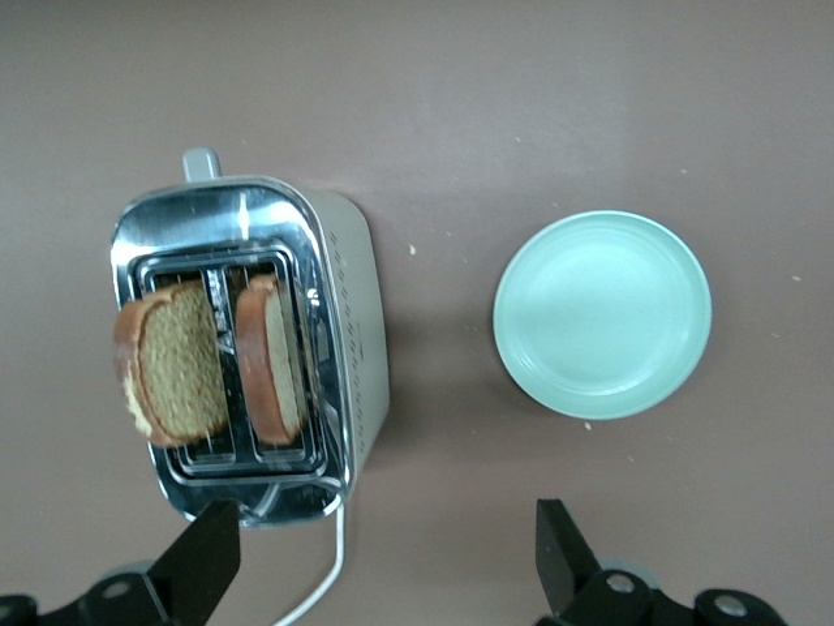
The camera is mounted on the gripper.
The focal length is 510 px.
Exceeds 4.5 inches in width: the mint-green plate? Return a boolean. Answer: True
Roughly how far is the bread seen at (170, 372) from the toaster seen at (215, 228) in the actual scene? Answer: The straight-line distance between the bread seen at (170, 372) and the toaster seen at (215, 228) is 3.9 inches.
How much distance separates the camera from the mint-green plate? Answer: The scene depth at the mint-green plate is 19.4 inches.
